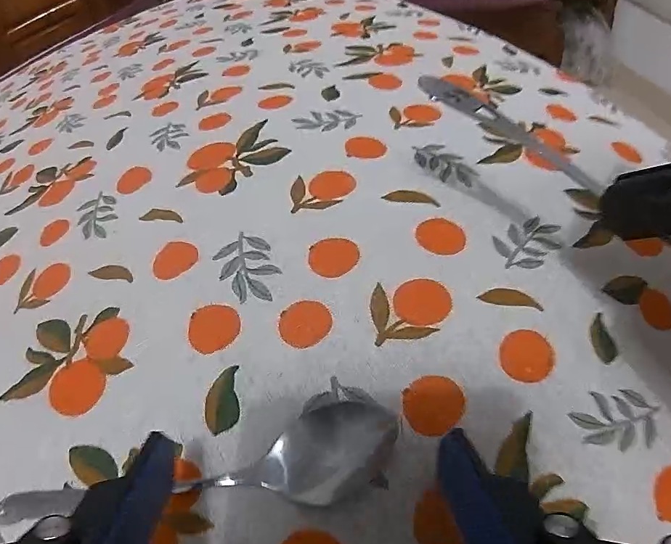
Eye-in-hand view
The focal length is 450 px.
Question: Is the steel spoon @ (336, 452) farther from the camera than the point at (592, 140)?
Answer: no

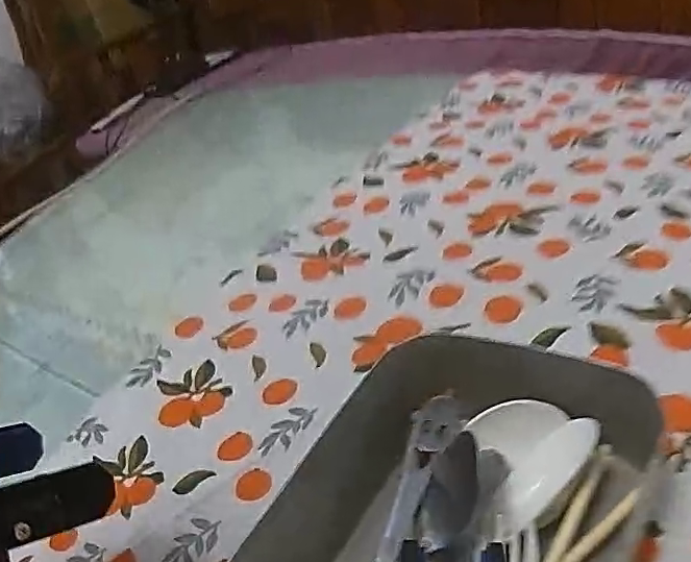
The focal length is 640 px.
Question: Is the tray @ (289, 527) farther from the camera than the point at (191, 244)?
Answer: no

